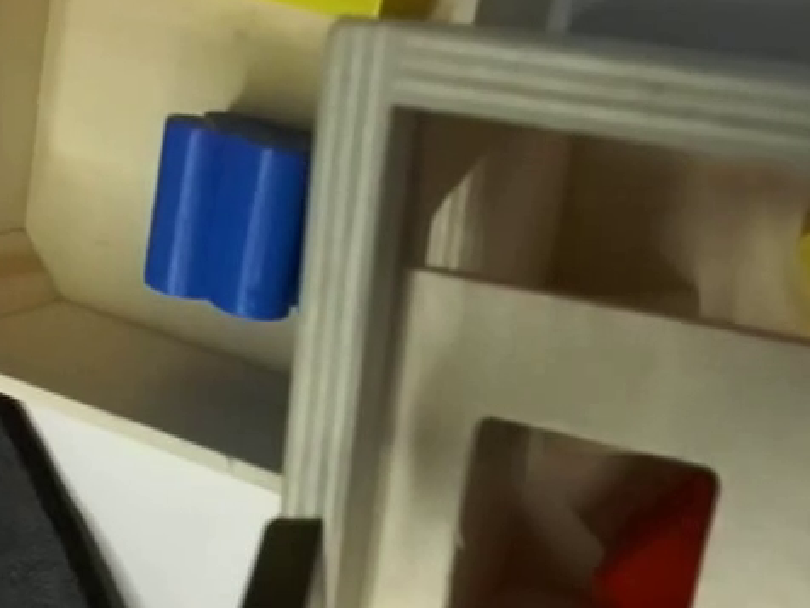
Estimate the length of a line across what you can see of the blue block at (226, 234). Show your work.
Actual size ≈ 4.5 cm
Edges: (216, 308), (243, 117)
Apparent size = sqrt((243 - 216)^2 + (308 - 117)^2) = 193 px
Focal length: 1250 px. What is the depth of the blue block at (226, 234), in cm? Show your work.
Depth = focal length * actual size / apparent size = 1250 * 4.5 / 193 = 29.1 cm
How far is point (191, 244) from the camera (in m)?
0.29
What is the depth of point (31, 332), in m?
0.32
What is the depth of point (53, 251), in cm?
34.2
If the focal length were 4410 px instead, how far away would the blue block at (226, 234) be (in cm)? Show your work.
Depth = focal length * actual size / apparent size = 4410 * 4.5 / 193 = 102.8 cm
